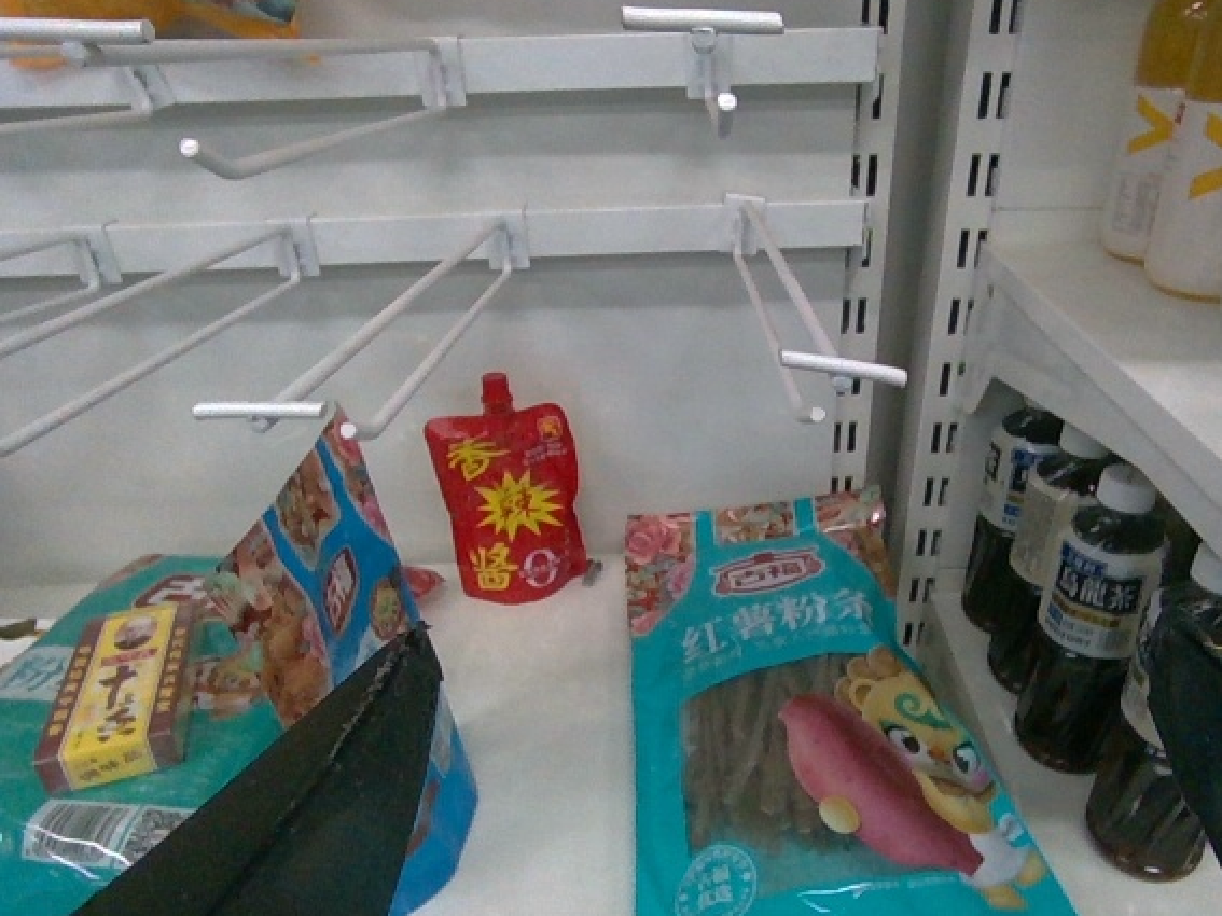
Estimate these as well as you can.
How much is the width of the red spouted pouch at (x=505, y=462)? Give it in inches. 3.6 in
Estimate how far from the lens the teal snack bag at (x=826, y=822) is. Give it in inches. The camera is 16.3 in from the teal snack bag at (x=826, y=822).
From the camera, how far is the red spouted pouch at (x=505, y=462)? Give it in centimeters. Close to 59.3 cm.
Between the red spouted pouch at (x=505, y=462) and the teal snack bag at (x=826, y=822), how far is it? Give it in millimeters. Around 318 mm.
